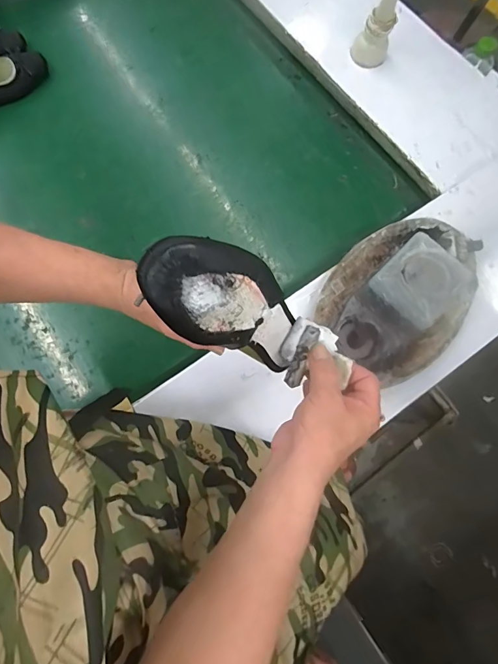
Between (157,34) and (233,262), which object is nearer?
(233,262)

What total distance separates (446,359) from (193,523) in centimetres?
44.5

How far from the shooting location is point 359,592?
52.98 inches

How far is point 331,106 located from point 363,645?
1.201 m

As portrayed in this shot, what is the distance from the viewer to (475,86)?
76.3 cm

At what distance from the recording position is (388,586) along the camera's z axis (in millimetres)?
1339

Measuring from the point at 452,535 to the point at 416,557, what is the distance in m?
0.136

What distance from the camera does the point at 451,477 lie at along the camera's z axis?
141.0 cm

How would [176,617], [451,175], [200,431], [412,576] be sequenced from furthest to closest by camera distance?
[412,576]
[451,175]
[200,431]
[176,617]

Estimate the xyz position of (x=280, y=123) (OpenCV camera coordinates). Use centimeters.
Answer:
(6.5, -43.9, 80.6)

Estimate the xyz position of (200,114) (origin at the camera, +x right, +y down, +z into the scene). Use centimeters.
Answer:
(-10.8, -47.6, 82.5)

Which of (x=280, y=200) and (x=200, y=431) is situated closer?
(x=200, y=431)

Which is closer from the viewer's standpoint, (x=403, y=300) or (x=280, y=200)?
(x=403, y=300)

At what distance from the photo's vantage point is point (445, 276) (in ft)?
1.858

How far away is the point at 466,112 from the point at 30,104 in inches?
34.59

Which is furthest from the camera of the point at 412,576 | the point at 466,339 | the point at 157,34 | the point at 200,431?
the point at 412,576

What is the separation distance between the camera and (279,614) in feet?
1.021

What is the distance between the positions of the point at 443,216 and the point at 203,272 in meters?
0.608

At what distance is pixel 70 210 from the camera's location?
0.822 metres

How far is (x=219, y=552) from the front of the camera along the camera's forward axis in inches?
13.61

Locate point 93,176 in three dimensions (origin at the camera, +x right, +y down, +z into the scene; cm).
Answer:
(-34.4, -34.4, 82.9)

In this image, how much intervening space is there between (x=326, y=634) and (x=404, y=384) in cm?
73.6

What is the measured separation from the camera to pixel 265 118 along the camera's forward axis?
815mm
